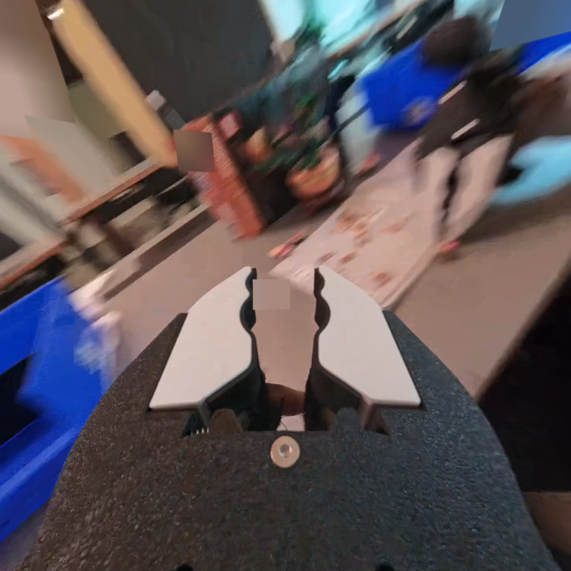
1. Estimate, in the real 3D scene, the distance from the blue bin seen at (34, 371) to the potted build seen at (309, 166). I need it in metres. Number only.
0.375
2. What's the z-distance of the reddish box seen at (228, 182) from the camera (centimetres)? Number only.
38.1
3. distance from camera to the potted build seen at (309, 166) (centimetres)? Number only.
34.7
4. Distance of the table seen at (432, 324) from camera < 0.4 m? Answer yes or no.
yes
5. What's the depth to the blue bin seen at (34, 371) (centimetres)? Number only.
20.0
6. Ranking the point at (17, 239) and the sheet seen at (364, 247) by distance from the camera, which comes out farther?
point at (17, 239)
